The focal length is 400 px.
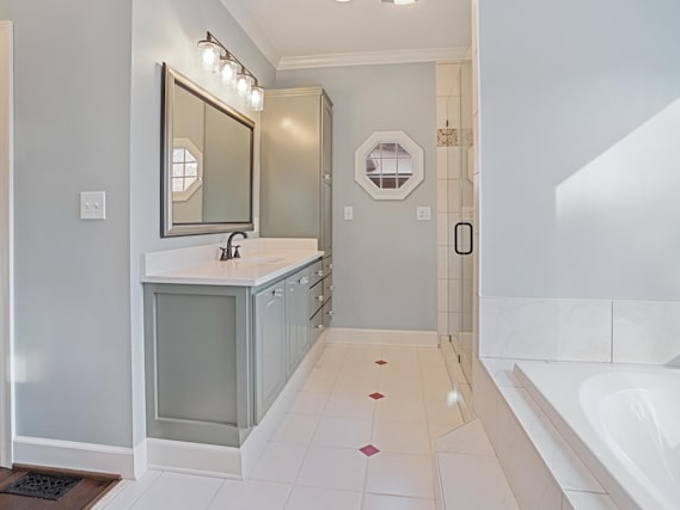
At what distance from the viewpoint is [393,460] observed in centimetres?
181

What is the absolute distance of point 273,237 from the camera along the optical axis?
322 centimetres

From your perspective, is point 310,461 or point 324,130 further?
point 324,130

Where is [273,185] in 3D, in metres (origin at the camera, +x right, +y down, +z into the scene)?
(-0.54, -0.56, 3.22)

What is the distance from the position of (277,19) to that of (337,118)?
0.93 m

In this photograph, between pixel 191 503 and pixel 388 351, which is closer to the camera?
pixel 191 503

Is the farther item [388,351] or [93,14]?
[388,351]

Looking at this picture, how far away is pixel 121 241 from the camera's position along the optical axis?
5.48 ft

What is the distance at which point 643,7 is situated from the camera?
1.58m

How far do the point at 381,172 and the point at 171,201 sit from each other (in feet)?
6.64

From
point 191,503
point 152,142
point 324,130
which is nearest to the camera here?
point 191,503

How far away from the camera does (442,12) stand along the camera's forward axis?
110 inches

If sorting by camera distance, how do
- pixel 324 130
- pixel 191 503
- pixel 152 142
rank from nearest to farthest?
pixel 191 503 < pixel 152 142 < pixel 324 130

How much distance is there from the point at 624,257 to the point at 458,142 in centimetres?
157

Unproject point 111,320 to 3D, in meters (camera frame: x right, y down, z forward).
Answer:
(-0.96, 0.28, 1.69)

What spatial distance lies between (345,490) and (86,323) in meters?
1.29

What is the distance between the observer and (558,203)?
5.38 ft

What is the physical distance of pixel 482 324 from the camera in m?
1.70

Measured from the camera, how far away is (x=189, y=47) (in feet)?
6.92

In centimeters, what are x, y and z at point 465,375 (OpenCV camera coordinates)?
(70, 67, 222)

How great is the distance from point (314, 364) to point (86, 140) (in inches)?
81.2

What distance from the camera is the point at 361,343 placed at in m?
3.57

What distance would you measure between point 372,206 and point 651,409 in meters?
2.54
